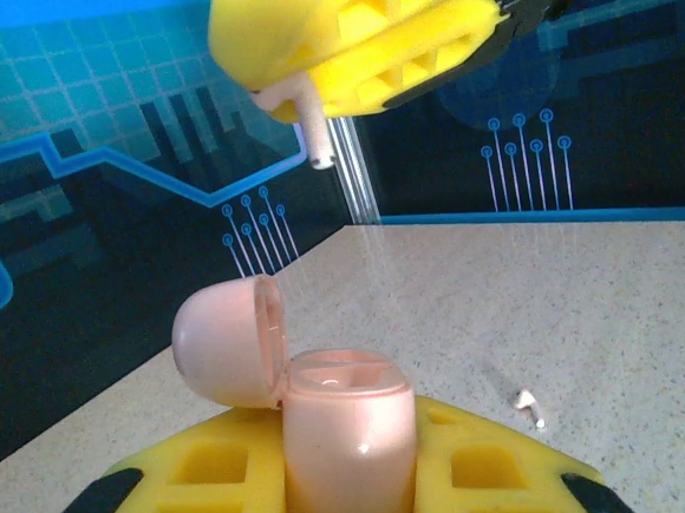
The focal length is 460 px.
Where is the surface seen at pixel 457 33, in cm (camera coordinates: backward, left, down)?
(-11.1, -2.8, -5.4)

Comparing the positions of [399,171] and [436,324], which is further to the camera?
[399,171]

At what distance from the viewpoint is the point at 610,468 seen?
271 mm

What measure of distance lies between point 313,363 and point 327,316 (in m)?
0.481

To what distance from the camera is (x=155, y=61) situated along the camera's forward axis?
1.945ft

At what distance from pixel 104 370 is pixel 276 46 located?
0.568 m

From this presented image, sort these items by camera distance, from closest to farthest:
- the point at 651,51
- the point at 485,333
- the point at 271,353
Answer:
the point at 271,353
the point at 485,333
the point at 651,51

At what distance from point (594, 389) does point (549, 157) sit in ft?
1.287

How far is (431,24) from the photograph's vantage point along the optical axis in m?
0.108

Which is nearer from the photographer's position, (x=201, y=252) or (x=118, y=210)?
(x=118, y=210)

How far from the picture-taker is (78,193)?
53.1 centimetres

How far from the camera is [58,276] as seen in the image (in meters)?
0.516

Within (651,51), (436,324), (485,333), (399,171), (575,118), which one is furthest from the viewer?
(399,171)

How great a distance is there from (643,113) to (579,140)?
76mm

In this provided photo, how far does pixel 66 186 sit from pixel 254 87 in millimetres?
519

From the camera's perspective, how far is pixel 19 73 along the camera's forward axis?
0.486 metres

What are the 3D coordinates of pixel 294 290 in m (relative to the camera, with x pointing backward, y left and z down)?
(-0.653, 0.068, 0.048)

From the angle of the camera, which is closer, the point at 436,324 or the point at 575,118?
the point at 436,324

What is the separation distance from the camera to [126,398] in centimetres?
51.8

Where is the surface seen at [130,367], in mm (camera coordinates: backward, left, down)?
(-574, 265, 139)

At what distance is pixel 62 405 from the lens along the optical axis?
51.9cm

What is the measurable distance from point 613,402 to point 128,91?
605mm

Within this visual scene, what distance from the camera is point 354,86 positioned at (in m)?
0.114
